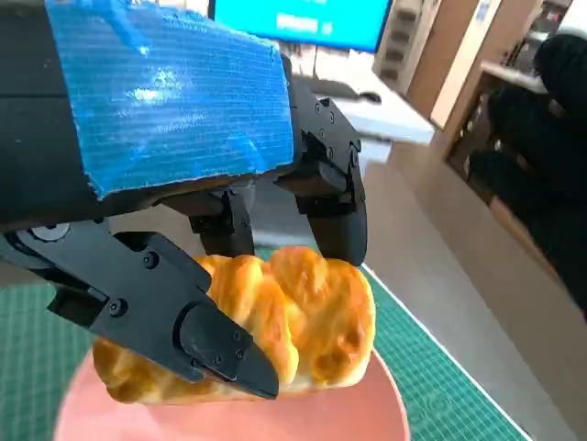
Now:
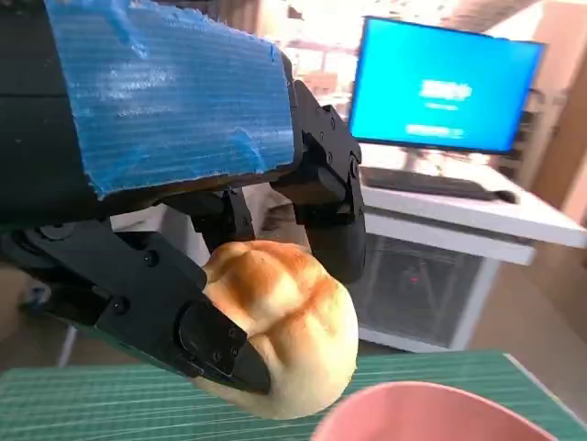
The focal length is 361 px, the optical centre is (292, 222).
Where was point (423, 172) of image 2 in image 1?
[297, 71]
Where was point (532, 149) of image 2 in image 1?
[412, 51]
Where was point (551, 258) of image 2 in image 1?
[419, 155]
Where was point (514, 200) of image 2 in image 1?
[379, 101]
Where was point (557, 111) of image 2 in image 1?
[434, 13]
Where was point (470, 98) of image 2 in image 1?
out of view
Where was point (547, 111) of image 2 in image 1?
[427, 12]
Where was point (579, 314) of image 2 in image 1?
[434, 203]
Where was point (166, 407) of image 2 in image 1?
out of view
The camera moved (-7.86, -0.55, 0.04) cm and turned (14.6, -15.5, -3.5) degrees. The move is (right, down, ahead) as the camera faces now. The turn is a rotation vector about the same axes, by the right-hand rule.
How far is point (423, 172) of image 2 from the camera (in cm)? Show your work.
Match in image 1: (297, 71)
Lens distortion: small
With the camera's turn undone = (297, 71) rotated by (-14.6, 15.5, 3.5) degrees = (400, 171)
Disparity in x = 400 − 423 = -23 px
Pixels from centre = 400 − 292 = 108 px
Depth = (focal length × move right − pixels from centre × move ahead) ÷ disparity = (361 × (-7.86) − 108 × 0.04) ÷ (-23) = (-2837.46 − 4.32) ÷ (-23) = -2841.78 ÷ (-23) = 123.6 cm
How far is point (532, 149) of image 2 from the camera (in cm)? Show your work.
Match in image 1: (412, 51)
Lens distortion: small
With the camera's turn undone = (412, 51) rotated by (-14.6, 15.5, 3.5) degrees = (527, 149)
Disparity in x = 527 − 532 = -5 px, too small to triangulate
Estimated depth ≈ 415.9 cm
